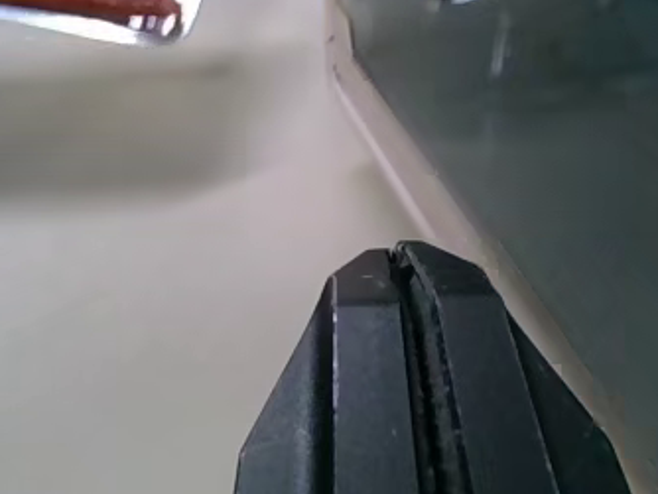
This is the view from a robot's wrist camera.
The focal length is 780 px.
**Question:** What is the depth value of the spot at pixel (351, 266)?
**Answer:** 3.4 inches

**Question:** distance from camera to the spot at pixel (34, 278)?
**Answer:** 10.7 inches

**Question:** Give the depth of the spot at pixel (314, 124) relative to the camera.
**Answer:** 14.1 inches

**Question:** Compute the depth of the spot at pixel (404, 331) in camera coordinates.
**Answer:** 3.0 inches

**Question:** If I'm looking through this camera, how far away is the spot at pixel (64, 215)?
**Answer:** 11.8 inches

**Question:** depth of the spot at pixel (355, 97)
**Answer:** 12.0 inches

